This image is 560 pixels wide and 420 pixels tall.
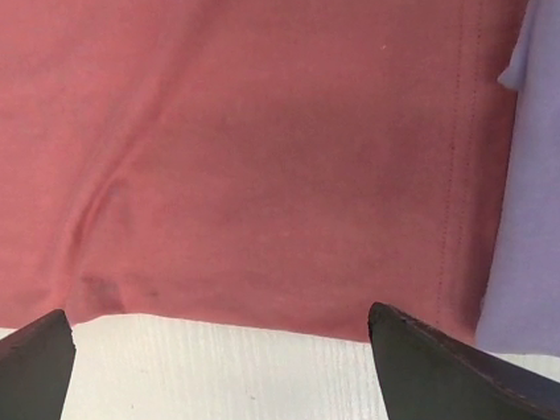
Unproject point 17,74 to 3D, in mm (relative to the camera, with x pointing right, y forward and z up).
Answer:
(-134, 256, 69)

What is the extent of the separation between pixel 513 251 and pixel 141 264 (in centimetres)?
16.6

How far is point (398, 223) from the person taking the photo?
220 millimetres

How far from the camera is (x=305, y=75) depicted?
221mm

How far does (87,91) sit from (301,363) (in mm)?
170

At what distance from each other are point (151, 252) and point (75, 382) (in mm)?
106

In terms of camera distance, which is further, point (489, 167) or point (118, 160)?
point (118, 160)

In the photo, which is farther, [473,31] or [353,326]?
[353,326]

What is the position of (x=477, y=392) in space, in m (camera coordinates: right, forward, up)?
(0.033, 0.088, -0.031)

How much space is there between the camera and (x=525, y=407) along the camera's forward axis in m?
0.08

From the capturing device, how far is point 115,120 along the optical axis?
0.807 ft

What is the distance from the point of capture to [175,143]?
239 mm

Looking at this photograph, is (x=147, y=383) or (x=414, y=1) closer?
(x=414, y=1)

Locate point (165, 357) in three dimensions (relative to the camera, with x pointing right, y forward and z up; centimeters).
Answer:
(-6.2, 27.1, -8.0)

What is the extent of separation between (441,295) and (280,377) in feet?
0.30

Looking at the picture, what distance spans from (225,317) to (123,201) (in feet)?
0.25

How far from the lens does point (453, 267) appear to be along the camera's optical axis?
21.5 centimetres

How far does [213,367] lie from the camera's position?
0.868ft

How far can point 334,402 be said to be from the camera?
252 millimetres

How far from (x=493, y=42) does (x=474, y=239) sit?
0.07 meters

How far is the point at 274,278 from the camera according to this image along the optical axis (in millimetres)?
241
